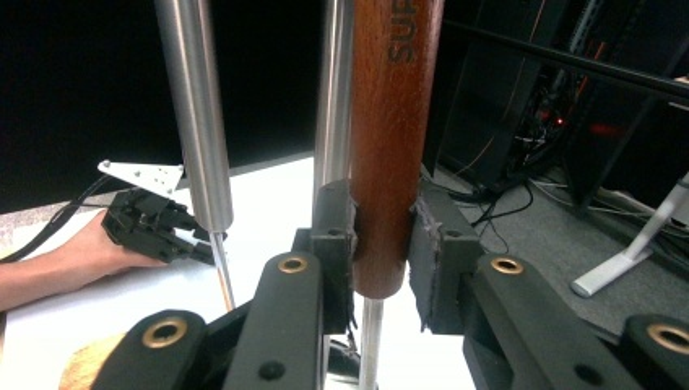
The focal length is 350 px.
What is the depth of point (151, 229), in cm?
39.3
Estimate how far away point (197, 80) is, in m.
0.118
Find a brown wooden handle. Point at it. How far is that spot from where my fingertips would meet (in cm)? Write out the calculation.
Where the fingertips would meet: at (371, 215), depth ≈ 11.2 cm
Brown wooden handle: at (395, 23), depth ≈ 7.1 cm
Forward = object depth − fingertip depth = 7.1 − 11.2 = -4.1 cm
Right of the fingertips ≈ 0.2 cm
Down from the fingertips ≈ -4.1 cm
Total distance = √(forward² + right² + down²) = √((-4.1)² + 0.2² + (-4.1)²) = 5.8 cm
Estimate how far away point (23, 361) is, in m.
0.352
